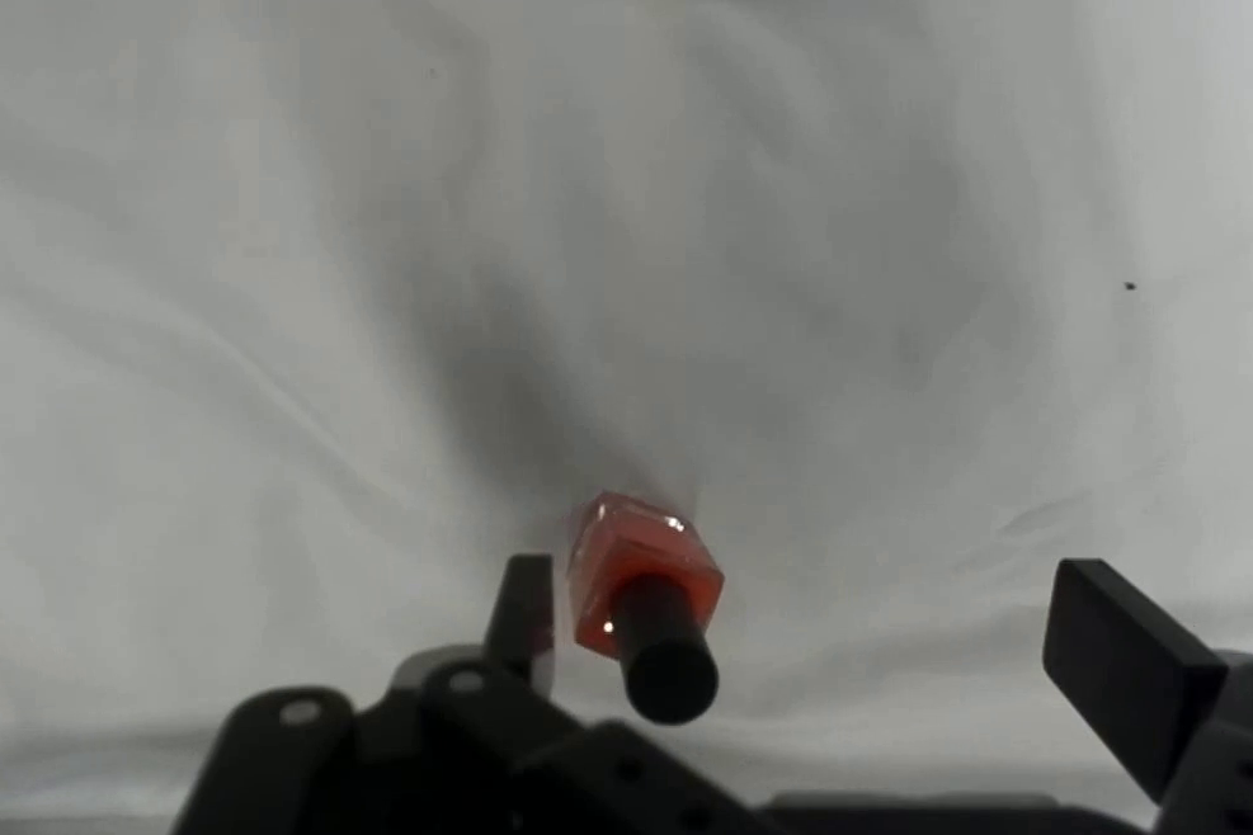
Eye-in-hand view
Which side of the image would the black cap at (672,680) move toward on its way to the white cloth at (311,278), the left or the right?
left

With the black cap at (672,680) as the reference, is the white cloth at (311,278) down or up on screen?
up

With an aperture of 3.5 cm, is the gripper too narrow for the black cap at (672,680)? (yes/no)
no

